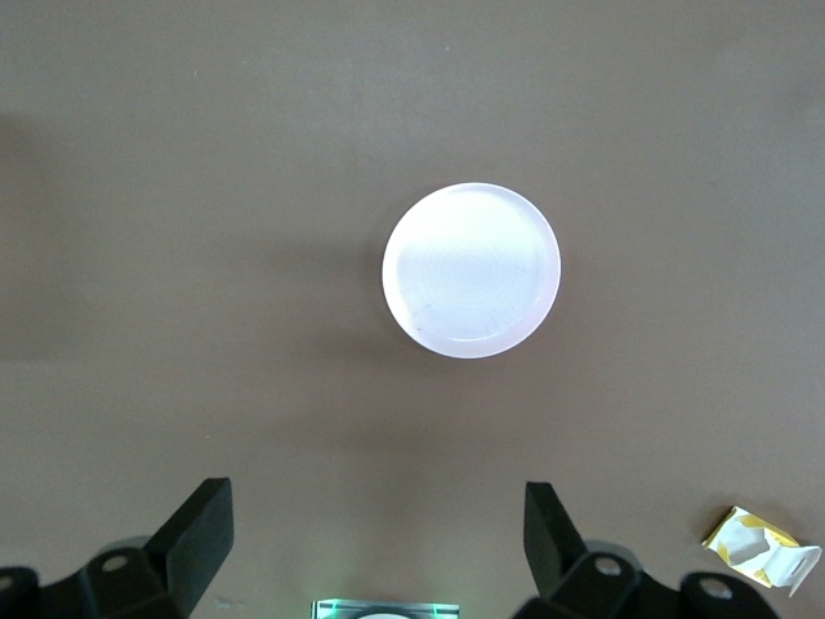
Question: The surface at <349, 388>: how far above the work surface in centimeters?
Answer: It's 0.0 cm up.

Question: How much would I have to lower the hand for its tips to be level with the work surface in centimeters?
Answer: The drop is 38.2 cm.

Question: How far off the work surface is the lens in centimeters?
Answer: The camera is at 52.3 cm.

